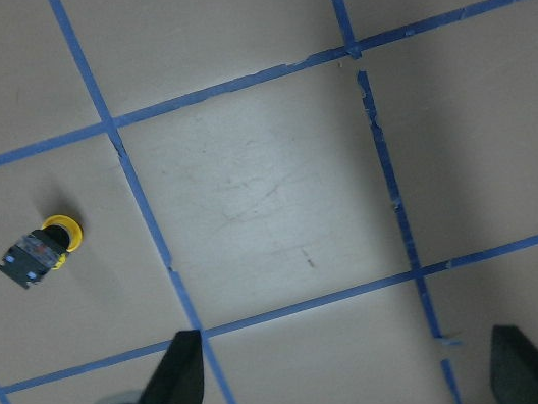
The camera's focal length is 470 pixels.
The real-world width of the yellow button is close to 4.0 centimeters.
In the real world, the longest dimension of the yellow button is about 7.9 centimeters.
